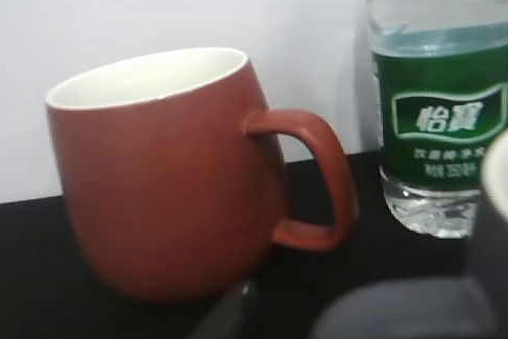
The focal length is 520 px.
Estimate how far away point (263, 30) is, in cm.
27.9
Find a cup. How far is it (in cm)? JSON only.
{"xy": [168, 155], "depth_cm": 17.7}
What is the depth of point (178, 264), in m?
0.189
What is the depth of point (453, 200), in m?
0.203
